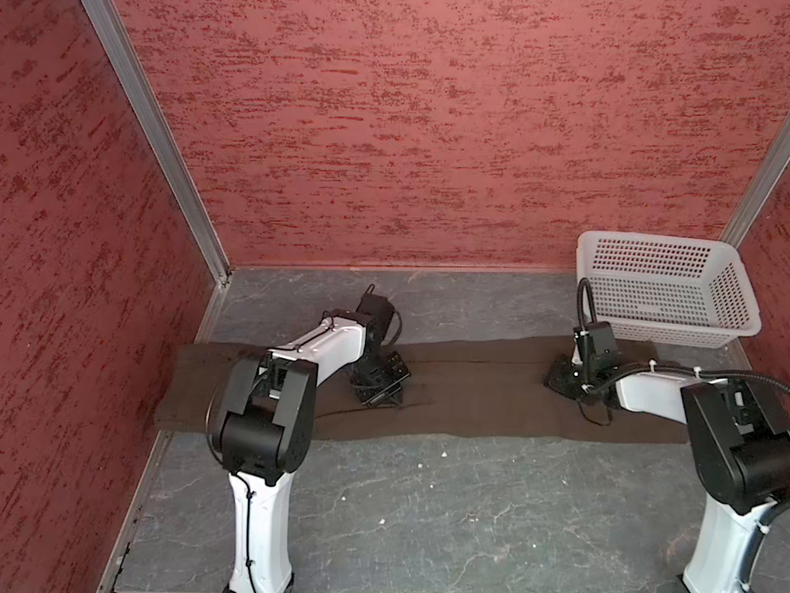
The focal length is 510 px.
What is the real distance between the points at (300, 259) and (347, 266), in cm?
11.4
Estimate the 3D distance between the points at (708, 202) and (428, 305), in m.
0.657
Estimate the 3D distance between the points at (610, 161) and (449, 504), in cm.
73.3
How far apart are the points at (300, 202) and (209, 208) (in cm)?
20.9
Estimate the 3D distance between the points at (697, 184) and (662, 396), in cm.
63.4
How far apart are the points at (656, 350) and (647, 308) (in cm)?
11.6
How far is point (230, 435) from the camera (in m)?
0.564
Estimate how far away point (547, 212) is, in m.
1.135
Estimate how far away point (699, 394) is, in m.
0.552
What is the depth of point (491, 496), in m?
0.893
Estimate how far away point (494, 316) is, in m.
1.153
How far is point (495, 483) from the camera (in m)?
0.909
